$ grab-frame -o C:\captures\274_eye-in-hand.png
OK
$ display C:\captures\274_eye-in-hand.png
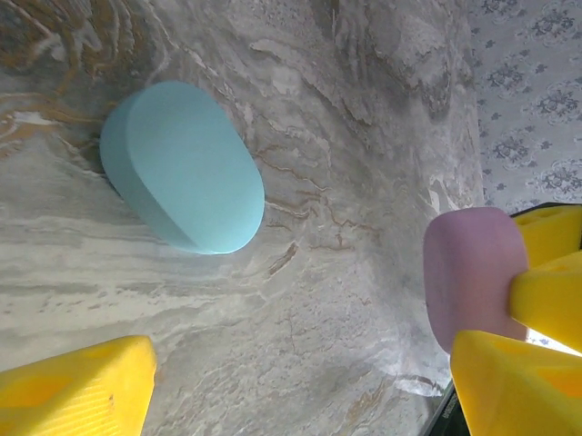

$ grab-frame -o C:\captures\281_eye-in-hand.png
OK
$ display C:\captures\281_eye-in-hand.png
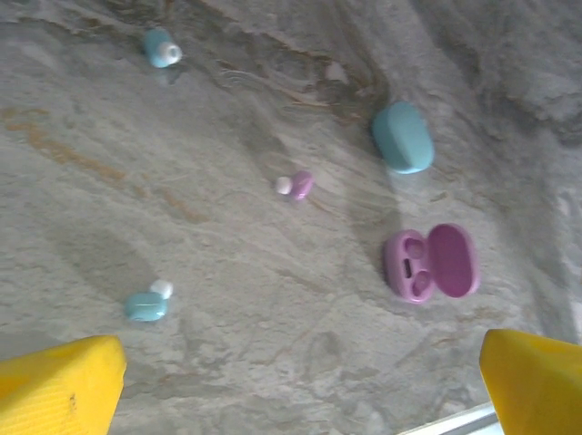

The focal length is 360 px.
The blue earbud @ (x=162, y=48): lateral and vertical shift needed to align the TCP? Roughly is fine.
80 mm left, 72 mm up.
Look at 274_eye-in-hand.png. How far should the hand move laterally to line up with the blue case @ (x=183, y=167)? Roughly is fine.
35 mm left.
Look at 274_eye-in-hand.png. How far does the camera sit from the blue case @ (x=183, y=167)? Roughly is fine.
106 mm.
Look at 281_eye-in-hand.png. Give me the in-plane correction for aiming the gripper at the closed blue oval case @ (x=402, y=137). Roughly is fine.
81 mm right, 8 mm up.
